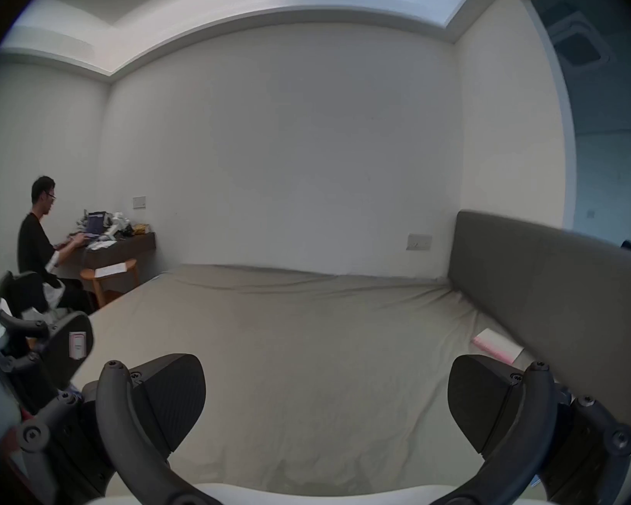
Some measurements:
Input: How far apart are the point at column 330, row 392 and the point at column 428, row 364 in real space, point to point?
Output: Around 0.35 m
Input: Check if the point at column 330, row 392 is closer to camera than the point at column 400, row 241.
Output: Yes
Input: depth check: the point at column 153, row 257 beyond the point at column 428, row 364?
Output: Yes
Input: What's the distance from my viewpoint to the point at column 417, row 108?
Output: Around 1.13 m
